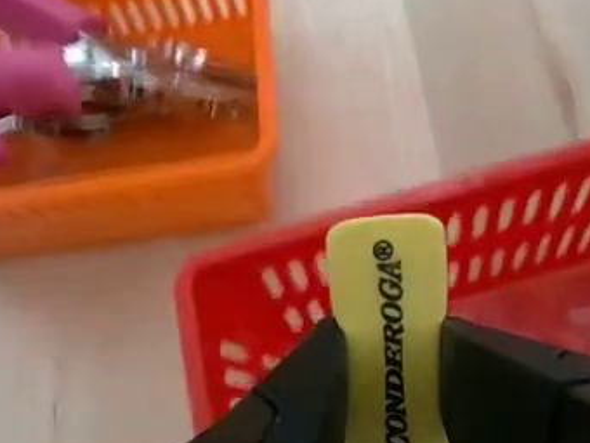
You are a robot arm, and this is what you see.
Given the spot at <157, 35> and the pliers seen at <16, 70>, return the one farther from the camera. Tell me briefly. The spot at <157, 35> is deeper.
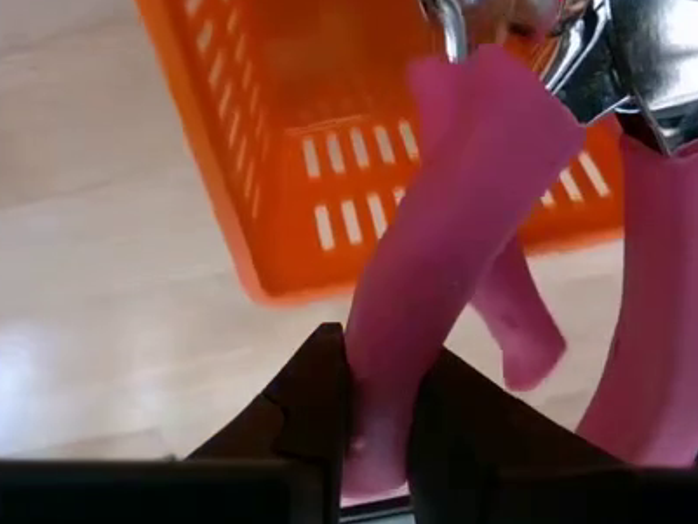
Given the orange tray seen at <274, 107> and the spot at <277, 345>, return the one farther from the camera. Tell me briefly. The spot at <277, 345> is deeper.
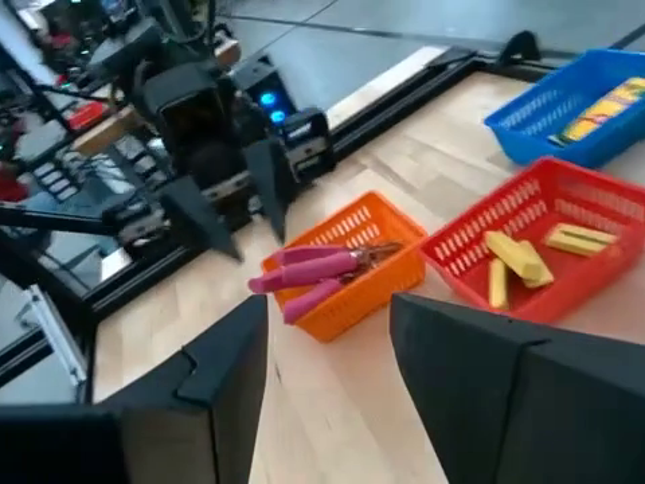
Given the spot at <153, 285> and the spot at <595, 132>, return the one farther from the camera. Tell me briefly. The spot at <153, 285> is deeper.
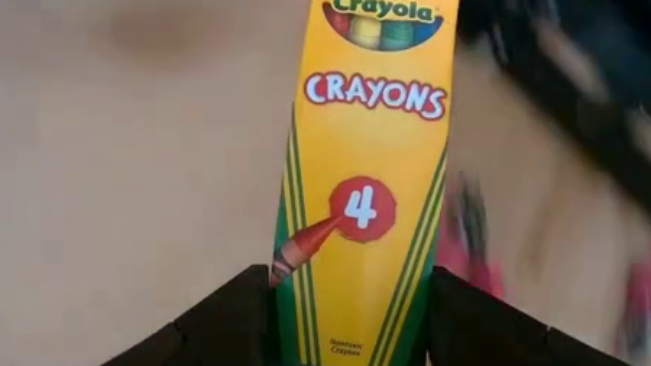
Given the spot at <151, 310> and the crayon box seen at <366, 172>, return the one farther from the camera. Tell me briefly. The spot at <151, 310> is deeper.
